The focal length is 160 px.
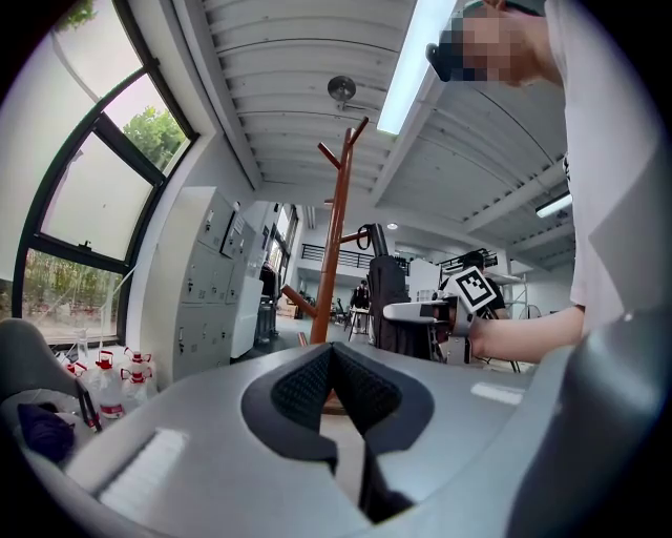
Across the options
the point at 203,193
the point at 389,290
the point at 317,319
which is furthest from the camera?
the point at 203,193

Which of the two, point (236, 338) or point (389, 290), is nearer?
point (389, 290)

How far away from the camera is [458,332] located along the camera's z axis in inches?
7.38

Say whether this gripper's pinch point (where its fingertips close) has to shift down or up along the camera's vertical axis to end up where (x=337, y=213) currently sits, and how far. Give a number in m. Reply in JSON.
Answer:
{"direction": "up", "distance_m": 0.182}

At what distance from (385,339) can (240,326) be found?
6.637 feet

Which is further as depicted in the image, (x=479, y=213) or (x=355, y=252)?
(x=355, y=252)

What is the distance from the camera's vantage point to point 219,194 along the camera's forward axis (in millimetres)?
1045

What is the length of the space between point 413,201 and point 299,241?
348.9 cm

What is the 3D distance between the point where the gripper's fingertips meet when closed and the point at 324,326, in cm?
22.1

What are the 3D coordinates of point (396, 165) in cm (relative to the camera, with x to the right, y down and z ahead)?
(69.9, -115.8, 155.8)

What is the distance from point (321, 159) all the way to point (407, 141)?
109.5cm

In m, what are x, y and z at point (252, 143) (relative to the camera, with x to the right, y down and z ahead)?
(-1.059, -1.596, 1.599)

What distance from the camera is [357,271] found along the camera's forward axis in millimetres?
5090

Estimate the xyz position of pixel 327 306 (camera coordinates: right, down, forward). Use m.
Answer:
(-0.016, 0.082, 0.325)

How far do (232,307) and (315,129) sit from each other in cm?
214.9

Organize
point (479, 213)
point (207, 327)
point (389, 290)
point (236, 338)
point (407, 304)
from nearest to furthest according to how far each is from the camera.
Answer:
point (407, 304) → point (389, 290) → point (207, 327) → point (236, 338) → point (479, 213)

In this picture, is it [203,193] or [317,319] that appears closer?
[317,319]

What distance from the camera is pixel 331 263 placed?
1.130 feet

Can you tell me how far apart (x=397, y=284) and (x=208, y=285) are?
4.702 feet

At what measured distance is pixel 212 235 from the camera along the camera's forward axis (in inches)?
42.07

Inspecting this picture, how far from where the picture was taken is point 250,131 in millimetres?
1424

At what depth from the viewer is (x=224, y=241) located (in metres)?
1.214

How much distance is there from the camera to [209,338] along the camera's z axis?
116.1 centimetres

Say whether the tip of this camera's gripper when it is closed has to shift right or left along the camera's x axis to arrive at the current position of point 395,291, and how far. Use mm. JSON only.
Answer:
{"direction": "right", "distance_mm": 96}

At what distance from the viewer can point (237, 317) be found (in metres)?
1.661

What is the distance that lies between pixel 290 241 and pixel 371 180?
3.323 m

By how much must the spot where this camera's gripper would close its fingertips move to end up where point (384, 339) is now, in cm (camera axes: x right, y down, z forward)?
(7.1, 6.2, 12.3)
